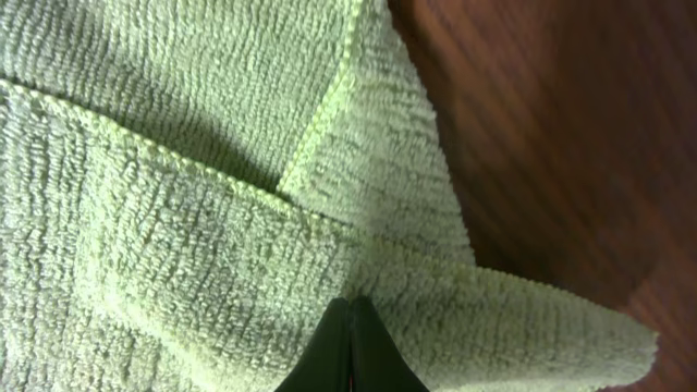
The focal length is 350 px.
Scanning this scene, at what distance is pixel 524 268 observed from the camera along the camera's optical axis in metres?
0.115

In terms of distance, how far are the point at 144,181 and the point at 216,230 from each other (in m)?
0.021

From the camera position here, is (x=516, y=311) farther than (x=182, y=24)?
Yes

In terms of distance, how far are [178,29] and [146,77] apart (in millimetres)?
14

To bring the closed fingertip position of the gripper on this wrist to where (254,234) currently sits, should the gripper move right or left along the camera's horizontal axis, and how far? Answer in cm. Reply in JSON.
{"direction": "left", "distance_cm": 2.4}

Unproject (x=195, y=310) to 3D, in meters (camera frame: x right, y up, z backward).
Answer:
(-0.041, -0.032, -0.097)

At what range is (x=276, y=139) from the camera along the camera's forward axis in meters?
0.089

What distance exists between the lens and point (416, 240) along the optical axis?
99 mm

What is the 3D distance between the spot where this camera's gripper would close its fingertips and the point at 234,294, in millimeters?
31

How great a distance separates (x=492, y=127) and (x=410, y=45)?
0.032 metres

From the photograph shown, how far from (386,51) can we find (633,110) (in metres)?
0.072

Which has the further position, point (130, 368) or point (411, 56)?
point (130, 368)

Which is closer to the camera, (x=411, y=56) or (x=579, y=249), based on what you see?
(x=411, y=56)

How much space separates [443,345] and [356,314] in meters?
0.037

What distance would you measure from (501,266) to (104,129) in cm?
11.9

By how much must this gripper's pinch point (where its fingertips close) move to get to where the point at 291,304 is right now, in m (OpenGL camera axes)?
(-0.015, 0.004, -0.003)

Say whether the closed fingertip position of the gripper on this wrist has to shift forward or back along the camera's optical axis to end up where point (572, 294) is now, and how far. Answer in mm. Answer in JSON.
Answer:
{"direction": "forward", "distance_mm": 27}

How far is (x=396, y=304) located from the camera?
0.099m

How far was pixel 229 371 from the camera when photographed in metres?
0.103

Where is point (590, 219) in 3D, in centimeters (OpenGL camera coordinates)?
(7.7, -0.8, -11.0)

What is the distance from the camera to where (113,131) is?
8.2cm

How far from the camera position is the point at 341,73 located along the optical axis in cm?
8.3

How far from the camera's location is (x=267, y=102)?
0.280 ft

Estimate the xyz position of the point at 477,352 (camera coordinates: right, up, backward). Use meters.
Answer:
(0.039, -0.047, -0.104)

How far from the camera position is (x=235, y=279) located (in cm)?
9.6
